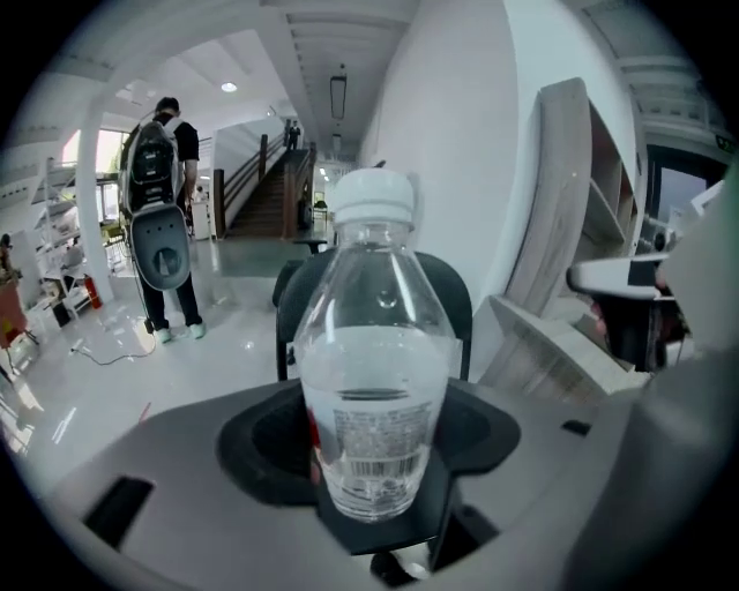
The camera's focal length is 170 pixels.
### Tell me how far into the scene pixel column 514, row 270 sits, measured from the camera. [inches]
15.0

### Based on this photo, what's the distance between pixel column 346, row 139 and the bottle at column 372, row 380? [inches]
191.9

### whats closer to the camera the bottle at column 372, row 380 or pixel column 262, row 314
bottle at column 372, row 380

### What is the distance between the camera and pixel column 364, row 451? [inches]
2.2

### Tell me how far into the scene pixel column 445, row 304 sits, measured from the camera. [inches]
14.4

